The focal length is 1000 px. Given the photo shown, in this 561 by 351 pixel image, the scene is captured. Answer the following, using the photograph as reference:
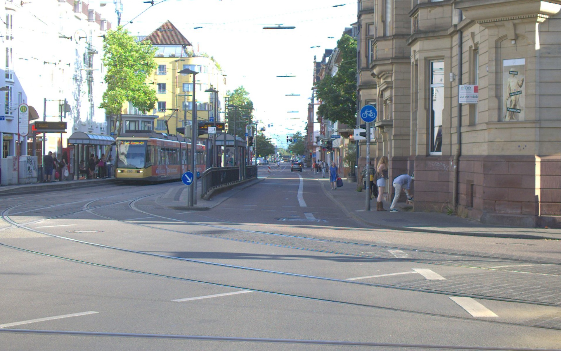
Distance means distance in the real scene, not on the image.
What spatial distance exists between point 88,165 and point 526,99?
42.8 m

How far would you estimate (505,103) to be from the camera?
24.7 m

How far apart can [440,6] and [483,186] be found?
264 inches

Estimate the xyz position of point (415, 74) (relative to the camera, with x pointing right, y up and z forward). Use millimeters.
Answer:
(5301, 3737, 38638)

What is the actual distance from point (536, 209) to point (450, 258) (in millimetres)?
8843

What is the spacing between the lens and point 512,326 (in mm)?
9454

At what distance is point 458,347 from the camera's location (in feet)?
27.6

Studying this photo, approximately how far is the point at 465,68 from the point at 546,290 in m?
18.2

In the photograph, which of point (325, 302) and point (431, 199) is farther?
point (431, 199)

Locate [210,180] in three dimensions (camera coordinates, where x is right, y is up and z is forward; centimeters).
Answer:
(-255, -30, 3748)

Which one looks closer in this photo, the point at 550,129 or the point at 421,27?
the point at 550,129

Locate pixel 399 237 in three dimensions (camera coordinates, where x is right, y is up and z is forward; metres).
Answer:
(2.45, -1.33, 20.30)

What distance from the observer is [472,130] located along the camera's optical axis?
28.8 metres

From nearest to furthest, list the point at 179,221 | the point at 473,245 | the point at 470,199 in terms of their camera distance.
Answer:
the point at 473,245 → the point at 179,221 → the point at 470,199

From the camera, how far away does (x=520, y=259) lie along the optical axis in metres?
16.0

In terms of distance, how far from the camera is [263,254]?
16260 mm

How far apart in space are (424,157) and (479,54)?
4.28 m

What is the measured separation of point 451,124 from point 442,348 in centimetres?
2251

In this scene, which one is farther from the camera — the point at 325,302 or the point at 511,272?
the point at 511,272

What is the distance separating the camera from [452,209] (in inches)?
1194

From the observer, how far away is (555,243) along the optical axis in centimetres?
2019

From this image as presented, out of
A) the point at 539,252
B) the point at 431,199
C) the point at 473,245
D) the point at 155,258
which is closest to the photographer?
the point at 155,258

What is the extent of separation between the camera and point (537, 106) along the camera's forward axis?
24.0 m
